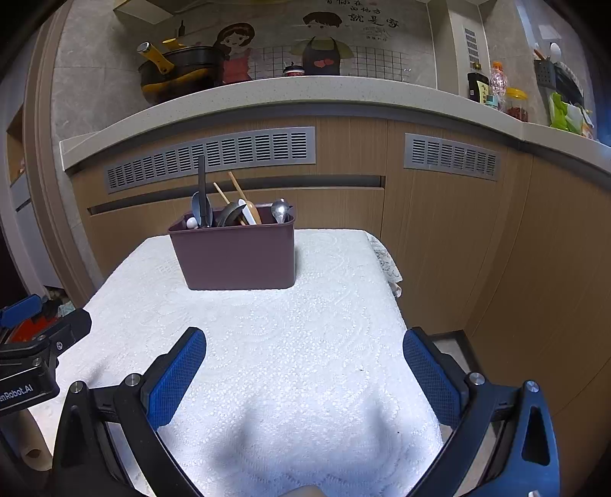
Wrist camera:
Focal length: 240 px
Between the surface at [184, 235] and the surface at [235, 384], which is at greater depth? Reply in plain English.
That's the surface at [184, 235].
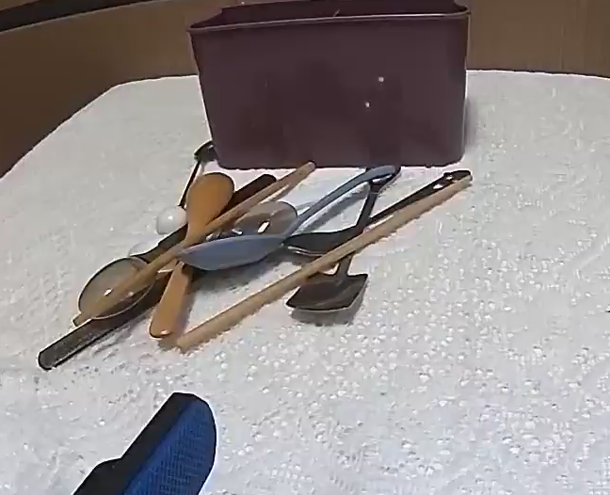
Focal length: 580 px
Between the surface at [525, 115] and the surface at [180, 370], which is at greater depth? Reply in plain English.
That's the surface at [525, 115].
